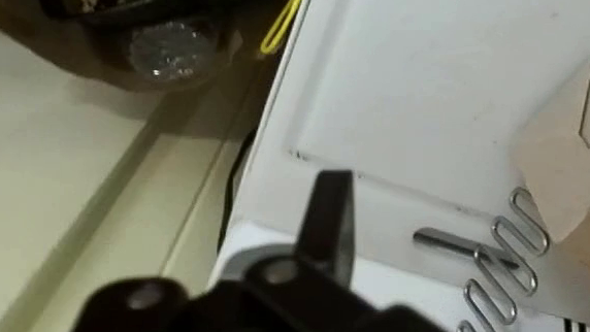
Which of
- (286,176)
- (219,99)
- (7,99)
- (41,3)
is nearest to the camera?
(286,176)

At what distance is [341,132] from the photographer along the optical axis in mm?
432

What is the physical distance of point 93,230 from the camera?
0.571m

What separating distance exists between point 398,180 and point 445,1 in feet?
0.363

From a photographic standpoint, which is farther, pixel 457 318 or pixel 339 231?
pixel 457 318

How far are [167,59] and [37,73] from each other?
0.432 meters

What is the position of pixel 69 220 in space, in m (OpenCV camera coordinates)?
(-0.150, 0.036, 0.547)

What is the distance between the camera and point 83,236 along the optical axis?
55.7 centimetres

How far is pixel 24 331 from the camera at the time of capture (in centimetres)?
47.6

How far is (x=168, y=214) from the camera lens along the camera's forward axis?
61.3 cm

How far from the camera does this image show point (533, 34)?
39.3cm

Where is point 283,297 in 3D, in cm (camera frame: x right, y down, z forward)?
(-0.1, 1.9, 11.2)

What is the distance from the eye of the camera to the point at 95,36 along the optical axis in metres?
0.597

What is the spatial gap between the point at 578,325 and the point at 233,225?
0.233 meters

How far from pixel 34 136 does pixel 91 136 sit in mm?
43

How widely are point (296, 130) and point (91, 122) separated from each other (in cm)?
30.3

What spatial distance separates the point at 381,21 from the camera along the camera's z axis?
40.0cm

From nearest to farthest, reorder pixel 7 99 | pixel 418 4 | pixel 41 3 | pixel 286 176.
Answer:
pixel 418 4 → pixel 286 176 → pixel 41 3 → pixel 7 99

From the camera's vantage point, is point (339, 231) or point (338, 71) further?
point (338, 71)

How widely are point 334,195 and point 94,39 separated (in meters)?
0.489

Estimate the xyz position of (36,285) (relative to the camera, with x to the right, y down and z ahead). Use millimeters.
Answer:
(-153, 71, 493)

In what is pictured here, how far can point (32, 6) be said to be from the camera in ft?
1.871

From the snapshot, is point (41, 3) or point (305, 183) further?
point (41, 3)
